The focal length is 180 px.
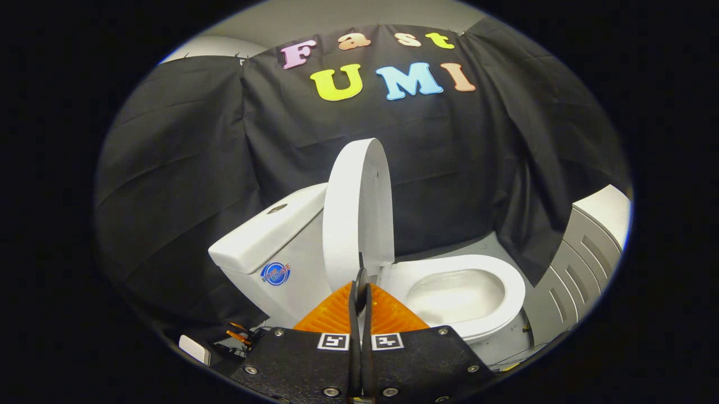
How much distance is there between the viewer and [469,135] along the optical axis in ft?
3.12

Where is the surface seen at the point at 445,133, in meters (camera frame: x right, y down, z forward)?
(0.491, -0.535, 0.962)

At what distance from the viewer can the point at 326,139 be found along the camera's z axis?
3.256 ft

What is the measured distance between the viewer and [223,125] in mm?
732

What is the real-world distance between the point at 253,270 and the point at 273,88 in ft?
4.25

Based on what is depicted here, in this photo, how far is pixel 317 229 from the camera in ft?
1.21

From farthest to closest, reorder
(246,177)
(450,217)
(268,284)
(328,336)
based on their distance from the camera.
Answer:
(450,217) > (246,177) > (268,284) > (328,336)

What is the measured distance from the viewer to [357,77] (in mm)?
891

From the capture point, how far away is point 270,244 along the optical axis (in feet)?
0.77

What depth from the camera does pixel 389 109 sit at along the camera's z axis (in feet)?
3.10

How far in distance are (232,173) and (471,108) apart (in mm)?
1558

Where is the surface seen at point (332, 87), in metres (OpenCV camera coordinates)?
(-0.204, -0.892, 0.910)

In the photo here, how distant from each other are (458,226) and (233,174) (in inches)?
58.21

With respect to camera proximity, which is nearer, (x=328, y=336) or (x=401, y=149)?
(x=328, y=336)

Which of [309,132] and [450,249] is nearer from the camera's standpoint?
[309,132]

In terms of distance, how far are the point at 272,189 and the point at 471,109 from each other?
1.42 m

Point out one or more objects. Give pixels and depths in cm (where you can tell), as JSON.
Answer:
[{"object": "tank", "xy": [268, 235], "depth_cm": 23.8}, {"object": "bowl", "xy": [456, 295], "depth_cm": 44.2}, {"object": "white block", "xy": [196, 349]}, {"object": "open seat", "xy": [483, 268], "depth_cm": 41.1}]

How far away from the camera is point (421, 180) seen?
1.05 metres
